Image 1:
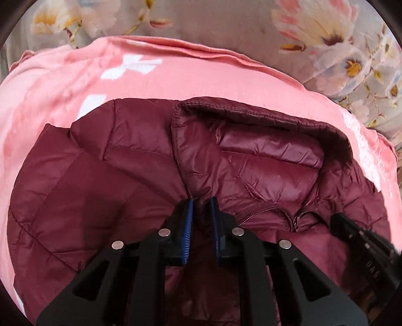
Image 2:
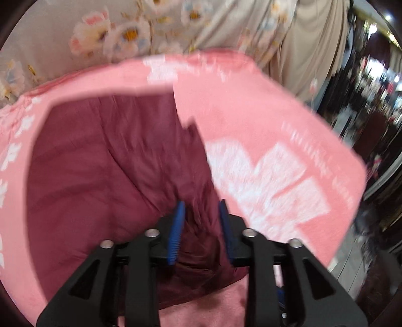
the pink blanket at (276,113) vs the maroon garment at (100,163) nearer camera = maroon garment
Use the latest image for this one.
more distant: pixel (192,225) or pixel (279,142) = pixel (279,142)
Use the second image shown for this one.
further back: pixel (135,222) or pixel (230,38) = pixel (230,38)
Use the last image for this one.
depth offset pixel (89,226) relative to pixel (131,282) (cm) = 9.9
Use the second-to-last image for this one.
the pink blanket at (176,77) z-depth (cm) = 21.0
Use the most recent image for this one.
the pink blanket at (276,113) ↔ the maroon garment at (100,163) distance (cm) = 47.3
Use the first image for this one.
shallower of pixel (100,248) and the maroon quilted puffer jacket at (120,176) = pixel (100,248)
